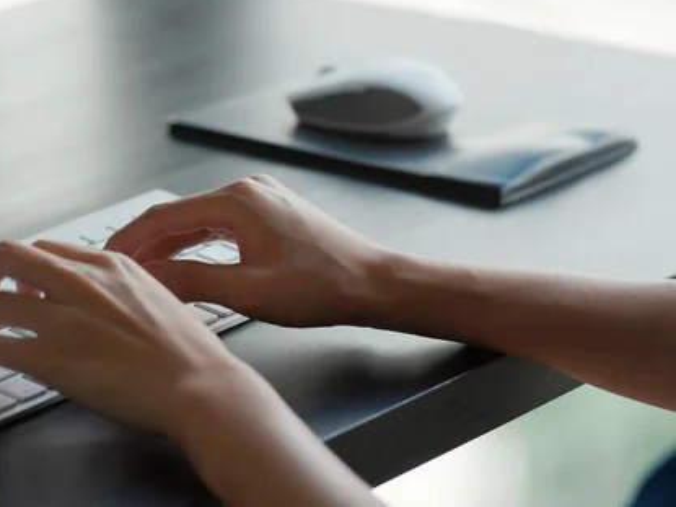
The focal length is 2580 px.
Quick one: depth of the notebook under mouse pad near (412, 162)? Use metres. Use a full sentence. In camera coordinates, the notebook under mouse pad near (412, 162) has a depth of 1.46 metres.
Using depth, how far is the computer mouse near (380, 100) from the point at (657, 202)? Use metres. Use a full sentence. The segment joining the computer mouse near (380, 100) and the point at (657, 202) has a length of 0.18 metres.
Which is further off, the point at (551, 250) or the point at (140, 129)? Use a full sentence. Out of the point at (551, 250) and the point at (140, 129), the one further from the camera is the point at (140, 129).
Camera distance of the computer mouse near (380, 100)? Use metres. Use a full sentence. Relative to the camera, the computer mouse near (380, 100) sits at a depth of 1.49 metres.
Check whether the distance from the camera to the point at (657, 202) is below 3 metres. yes
